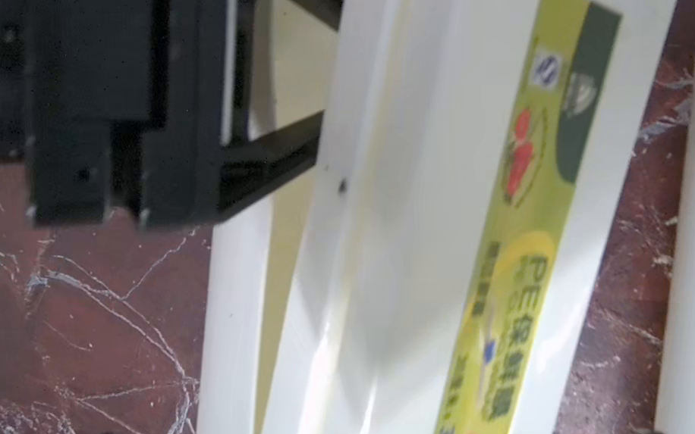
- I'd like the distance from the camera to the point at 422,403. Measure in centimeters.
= 11.2
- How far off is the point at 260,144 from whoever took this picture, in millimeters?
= 122
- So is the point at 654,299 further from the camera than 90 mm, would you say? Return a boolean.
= True
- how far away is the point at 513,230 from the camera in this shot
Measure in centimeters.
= 11.1
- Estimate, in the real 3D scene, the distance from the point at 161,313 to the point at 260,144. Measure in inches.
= 7.1
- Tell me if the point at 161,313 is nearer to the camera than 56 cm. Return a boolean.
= True
